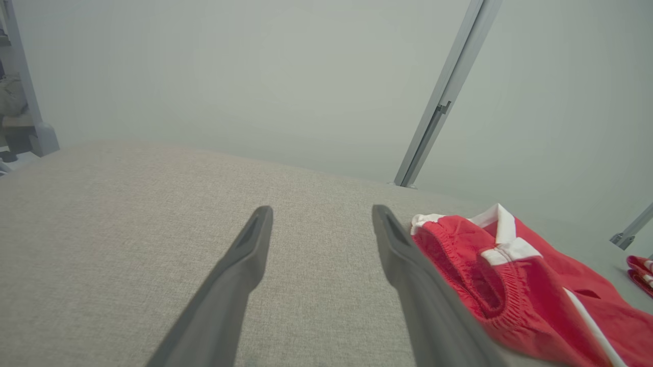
How far away does pixel <598, 131> sit from the point where this was shot? A rough figure will do. Reply in plain English. It's about 71 centimeters away.
I need the depth offset of pixel <513, 59> relative to pixel <459, 245>, please. A rough figure will do. Reply in plain English. Just about 36 centimeters.
I'd like the distance from the camera to pixel <588, 328>. A rough figure will do. Reply in plain English. It's roughly 20 centimeters from the lens.
depth from camera for pixel <579, 280>
A rough figure will do. Reply in plain English. I'd estimate 26 centimeters.
how far apart pixel <205, 261> and pixel <598, 131>
A rough figure will do. Reply in plain English. I'd say 106 centimeters.
From the camera, how far is pixel <205, 261>? A rough figure will do. Reply in plain English. 22 centimeters from the camera.
I need to know if pixel <273, 270> is closer than 17 centimeters to the camera. nope
